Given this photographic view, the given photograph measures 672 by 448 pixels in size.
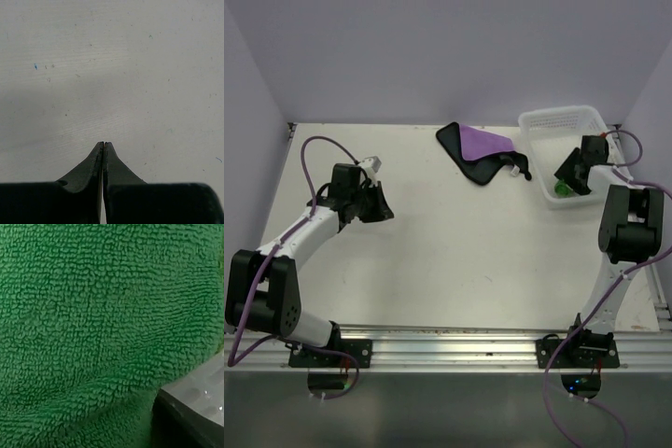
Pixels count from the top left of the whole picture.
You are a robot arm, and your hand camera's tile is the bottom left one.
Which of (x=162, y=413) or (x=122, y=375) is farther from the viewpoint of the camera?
(x=162, y=413)

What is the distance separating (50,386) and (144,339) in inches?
1.00

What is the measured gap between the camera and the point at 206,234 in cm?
9.5

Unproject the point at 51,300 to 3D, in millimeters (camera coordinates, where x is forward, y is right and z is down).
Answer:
(85, -14, -8)

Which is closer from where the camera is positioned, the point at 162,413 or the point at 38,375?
the point at 38,375

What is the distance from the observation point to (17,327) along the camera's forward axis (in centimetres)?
8.6

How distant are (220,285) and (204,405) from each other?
80 mm

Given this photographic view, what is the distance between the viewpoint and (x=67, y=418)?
0.089m

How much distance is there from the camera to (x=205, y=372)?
16.3 cm

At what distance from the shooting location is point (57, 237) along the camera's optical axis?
83mm

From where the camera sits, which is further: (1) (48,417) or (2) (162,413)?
(2) (162,413)

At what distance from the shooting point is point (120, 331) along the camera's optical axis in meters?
0.090

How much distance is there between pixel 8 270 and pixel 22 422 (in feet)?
0.120

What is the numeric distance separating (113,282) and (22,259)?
0.84 inches

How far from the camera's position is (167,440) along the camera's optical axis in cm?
11.7

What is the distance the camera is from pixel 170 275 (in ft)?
0.303

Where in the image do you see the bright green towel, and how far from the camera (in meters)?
(85, 306), 0.086 meters

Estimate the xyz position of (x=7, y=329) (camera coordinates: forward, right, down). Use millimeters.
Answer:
(86, -25, -2)
